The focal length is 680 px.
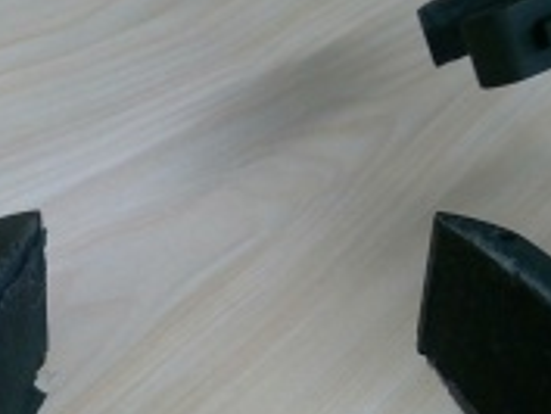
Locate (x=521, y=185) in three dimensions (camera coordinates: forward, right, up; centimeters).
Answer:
(41.2, 13.9, 1.2)

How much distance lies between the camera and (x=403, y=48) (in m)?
0.430

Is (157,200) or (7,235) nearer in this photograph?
(7,235)

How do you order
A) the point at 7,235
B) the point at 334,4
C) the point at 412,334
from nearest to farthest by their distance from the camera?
1. the point at 7,235
2. the point at 412,334
3. the point at 334,4

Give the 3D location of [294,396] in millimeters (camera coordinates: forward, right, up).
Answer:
(275, 7, -77)

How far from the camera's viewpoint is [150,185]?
0.295m

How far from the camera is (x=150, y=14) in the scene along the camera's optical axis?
1.147 feet

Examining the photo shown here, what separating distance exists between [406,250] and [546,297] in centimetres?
26.8

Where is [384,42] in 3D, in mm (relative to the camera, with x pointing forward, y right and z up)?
(426, 64, 100)

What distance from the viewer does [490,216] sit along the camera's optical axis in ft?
1.261

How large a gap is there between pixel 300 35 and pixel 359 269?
147mm

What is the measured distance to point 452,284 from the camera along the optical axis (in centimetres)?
9.6

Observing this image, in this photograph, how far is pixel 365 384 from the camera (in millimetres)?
294

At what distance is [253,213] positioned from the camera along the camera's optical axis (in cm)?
31.4

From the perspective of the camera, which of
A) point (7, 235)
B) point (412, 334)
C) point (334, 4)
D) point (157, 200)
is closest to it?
point (7, 235)

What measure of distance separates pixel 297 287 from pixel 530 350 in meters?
0.224

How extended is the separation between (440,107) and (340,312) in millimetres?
165

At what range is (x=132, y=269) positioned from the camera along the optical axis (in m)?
0.270

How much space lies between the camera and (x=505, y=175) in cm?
40.9

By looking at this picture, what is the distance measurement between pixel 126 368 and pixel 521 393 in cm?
19.1

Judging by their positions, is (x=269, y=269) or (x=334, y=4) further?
(x=334, y=4)

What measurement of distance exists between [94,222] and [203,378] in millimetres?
77

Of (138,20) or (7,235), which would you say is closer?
(7,235)
